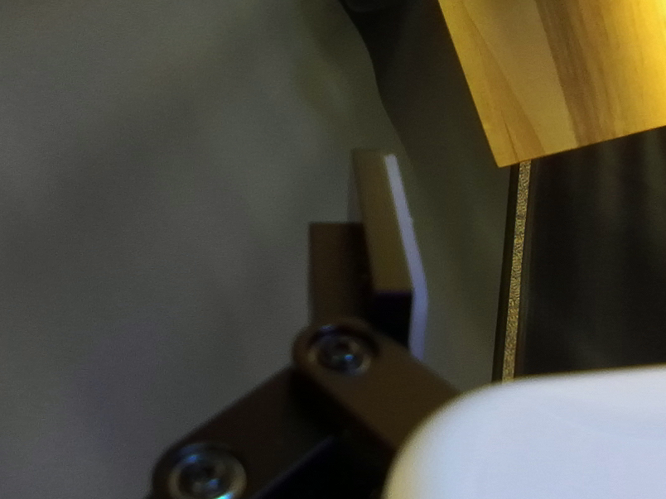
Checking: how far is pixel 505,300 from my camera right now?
Close to 663 millimeters.
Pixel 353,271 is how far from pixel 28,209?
~255 millimeters
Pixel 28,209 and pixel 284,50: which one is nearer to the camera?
Pixel 28,209 is closest.
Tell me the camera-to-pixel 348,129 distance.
The camera is 593 millimeters from pixel 348,129.
